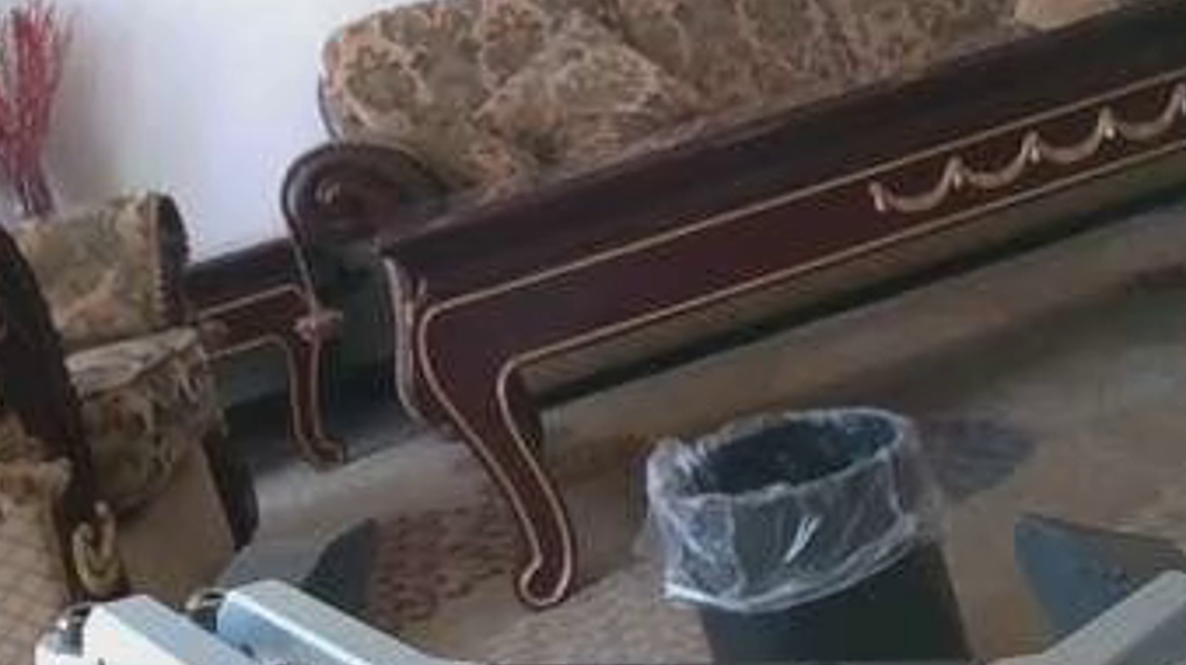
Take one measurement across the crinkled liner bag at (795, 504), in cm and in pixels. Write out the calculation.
Actual size ≈ 21.7 cm
Endpoints: (664, 542), (926, 468)
Apparent size = √((926 − 664)² + (542 − 468)²) = 272 px
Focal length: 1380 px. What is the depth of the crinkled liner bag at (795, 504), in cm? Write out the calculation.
Distance = focal length × actual size ÷ apparent size = 1380 × 21.7 ÷ 272 = 110.1 cm
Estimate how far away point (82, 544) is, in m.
1.50
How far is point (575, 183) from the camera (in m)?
1.61
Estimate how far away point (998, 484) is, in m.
1.68
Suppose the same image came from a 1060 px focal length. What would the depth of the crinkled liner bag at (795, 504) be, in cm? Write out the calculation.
Distance = focal length × actual size ÷ apparent size = 1060 × 21.7 ÷ 272 = 84.6 cm
